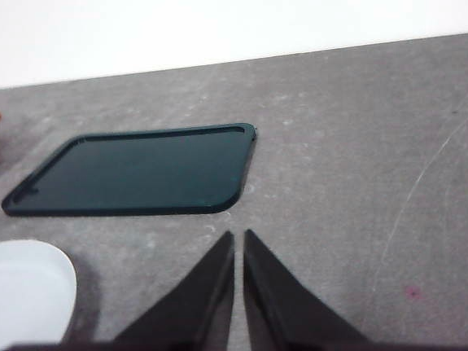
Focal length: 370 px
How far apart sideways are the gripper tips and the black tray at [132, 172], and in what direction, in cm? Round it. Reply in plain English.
Probably 12 cm left.
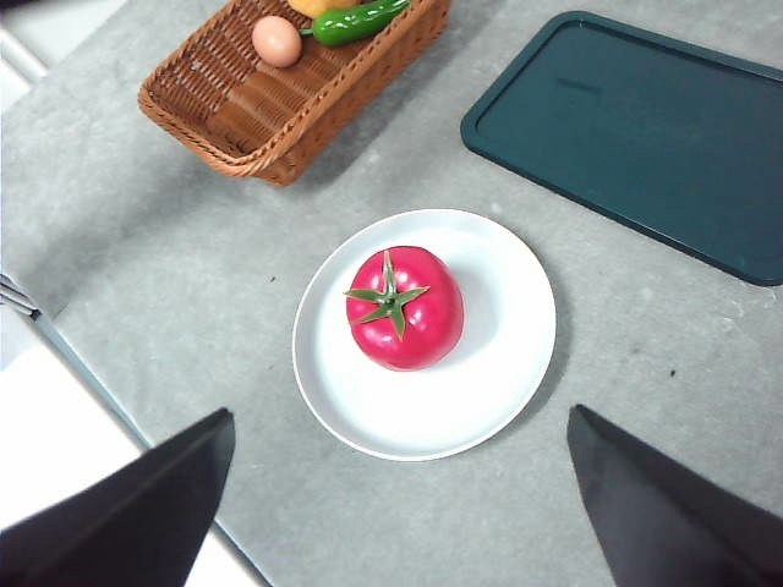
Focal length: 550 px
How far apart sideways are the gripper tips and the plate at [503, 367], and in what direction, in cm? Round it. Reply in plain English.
Probably 7 cm right.
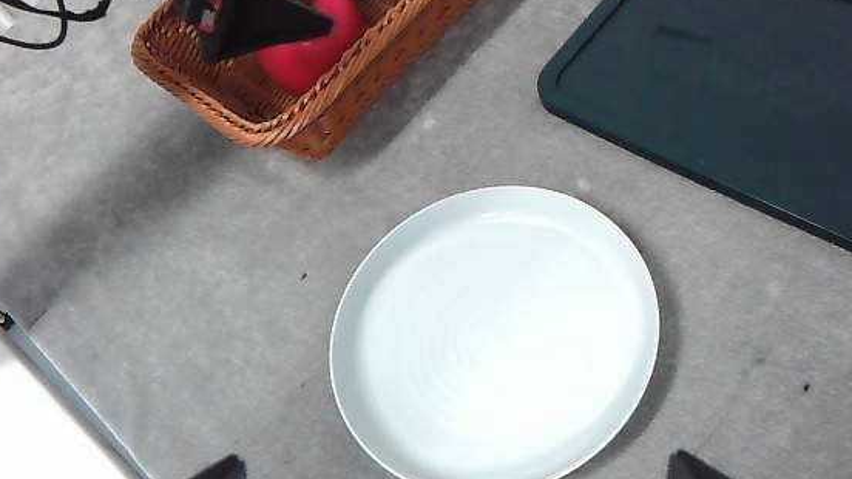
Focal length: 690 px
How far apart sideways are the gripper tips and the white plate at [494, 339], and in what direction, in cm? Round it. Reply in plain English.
Probably 2 cm right.
